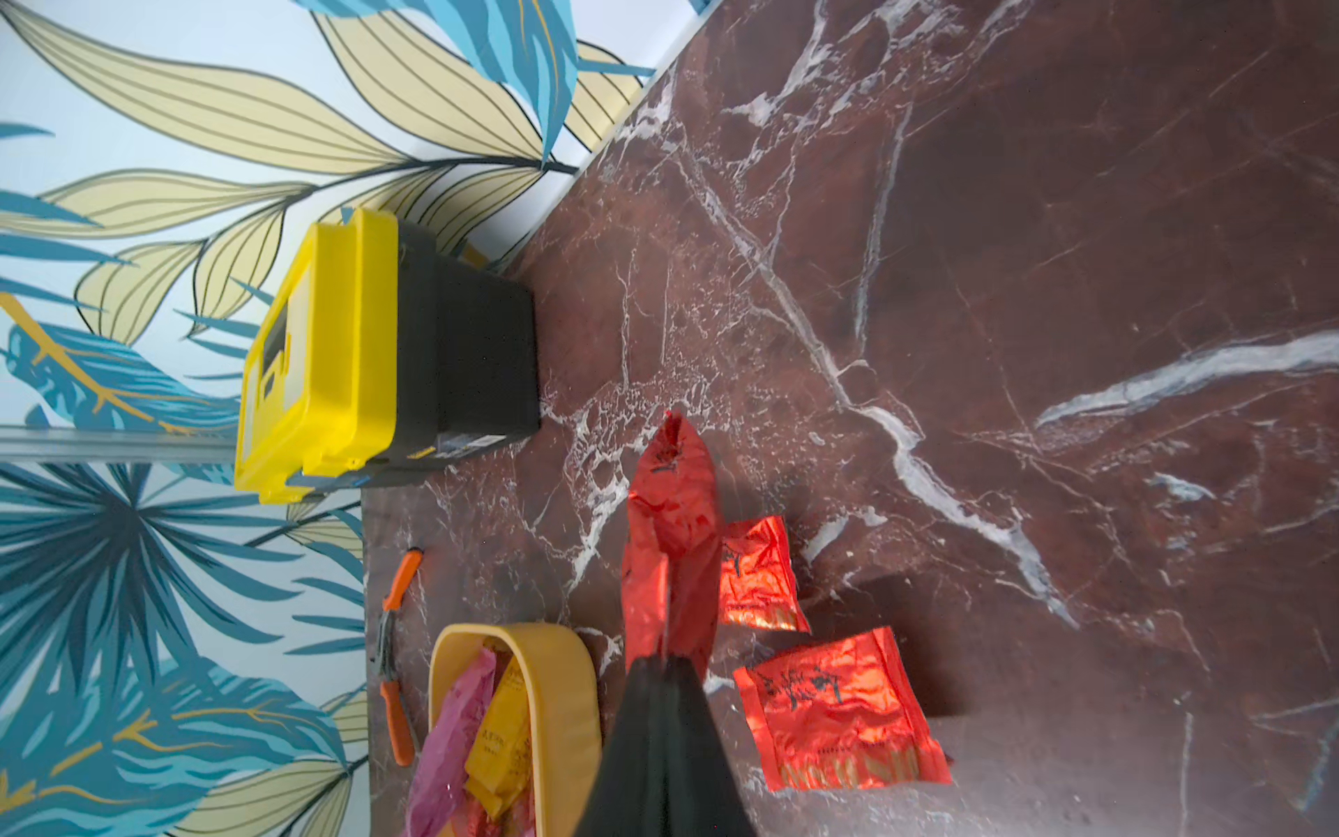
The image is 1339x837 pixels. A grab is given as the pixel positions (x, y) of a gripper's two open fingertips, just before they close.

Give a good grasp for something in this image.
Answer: [[796, 619], [867, 794]]

